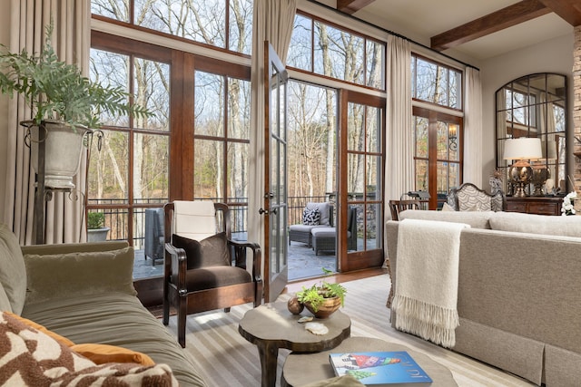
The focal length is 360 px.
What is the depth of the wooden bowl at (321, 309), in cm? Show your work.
Edges: (306, 308), (341, 301)
Real span ≈ 17.3 cm
Span in pixels = sqrt((341 - 306)^2 + (308 - 301)^2) = 36 px
Depth = focal length * real span / span in pixels = 360 * 17.3 / 36 = 173.0 cm
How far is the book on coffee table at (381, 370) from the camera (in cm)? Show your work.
Edges: (333, 370), (421, 367)
Real span ≈ 31.2 cm
Span in pixels = sqrt((421 - 333)^2 + (370 - 367)^2) = 88 px
Depth = focal length * real span / span in pixels = 360 * 31.2 / 88 = 127.6 cm
